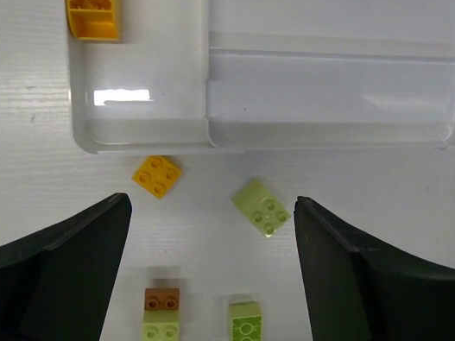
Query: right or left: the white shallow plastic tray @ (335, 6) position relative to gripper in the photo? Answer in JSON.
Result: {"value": "right"}
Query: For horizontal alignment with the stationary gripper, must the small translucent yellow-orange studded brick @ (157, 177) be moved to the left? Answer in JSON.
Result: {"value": false}
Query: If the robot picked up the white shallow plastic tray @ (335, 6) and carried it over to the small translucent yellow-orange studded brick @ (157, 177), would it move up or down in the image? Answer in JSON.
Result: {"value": "down"}
